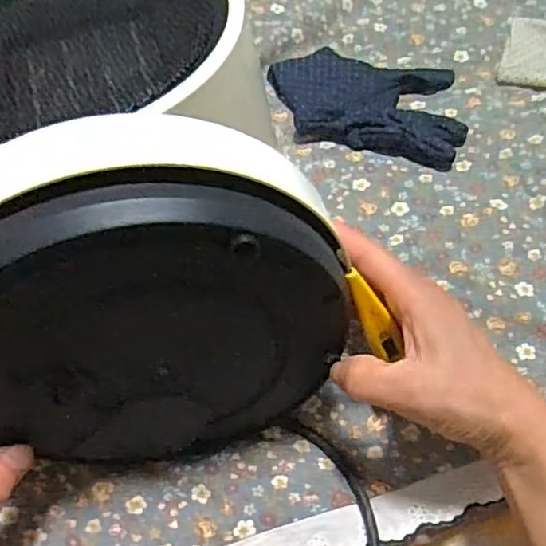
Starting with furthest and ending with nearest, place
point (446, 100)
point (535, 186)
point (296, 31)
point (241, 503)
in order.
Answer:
point (296, 31)
point (446, 100)
point (535, 186)
point (241, 503)

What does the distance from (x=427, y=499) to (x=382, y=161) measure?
245mm

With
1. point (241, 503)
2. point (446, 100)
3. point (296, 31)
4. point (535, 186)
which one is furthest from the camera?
point (296, 31)

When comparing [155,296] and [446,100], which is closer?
[155,296]

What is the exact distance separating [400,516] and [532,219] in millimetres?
222

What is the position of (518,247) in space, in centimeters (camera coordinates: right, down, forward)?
(16.8, -1.6, 38.7)

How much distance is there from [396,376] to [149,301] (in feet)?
0.472

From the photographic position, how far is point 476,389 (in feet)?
0.854

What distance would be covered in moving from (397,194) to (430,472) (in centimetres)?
19.9

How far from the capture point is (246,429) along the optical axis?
354 mm

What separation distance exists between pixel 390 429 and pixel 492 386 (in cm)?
9.4

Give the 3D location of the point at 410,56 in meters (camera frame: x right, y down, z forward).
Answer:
(0.122, -0.184, 0.524)

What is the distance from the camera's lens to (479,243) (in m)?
0.393

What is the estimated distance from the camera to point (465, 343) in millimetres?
269

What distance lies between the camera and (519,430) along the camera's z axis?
259 millimetres

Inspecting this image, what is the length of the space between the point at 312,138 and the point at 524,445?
11.68 inches

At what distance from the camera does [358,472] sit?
0.335 meters

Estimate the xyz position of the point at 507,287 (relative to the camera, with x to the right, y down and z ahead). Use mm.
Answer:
(155, 10, 372)

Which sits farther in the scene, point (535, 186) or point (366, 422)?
point (535, 186)

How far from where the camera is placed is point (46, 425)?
294 millimetres

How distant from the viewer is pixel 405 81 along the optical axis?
492 millimetres

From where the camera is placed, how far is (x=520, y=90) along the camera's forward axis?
478 millimetres
